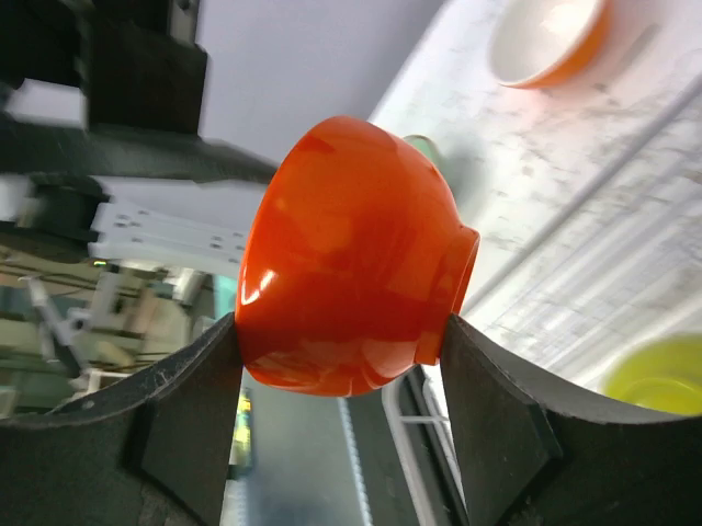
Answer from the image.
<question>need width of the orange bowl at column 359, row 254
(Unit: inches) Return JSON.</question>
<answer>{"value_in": 2.7}</answer>
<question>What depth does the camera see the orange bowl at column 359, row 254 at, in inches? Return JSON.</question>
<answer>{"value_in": 4.9}</answer>
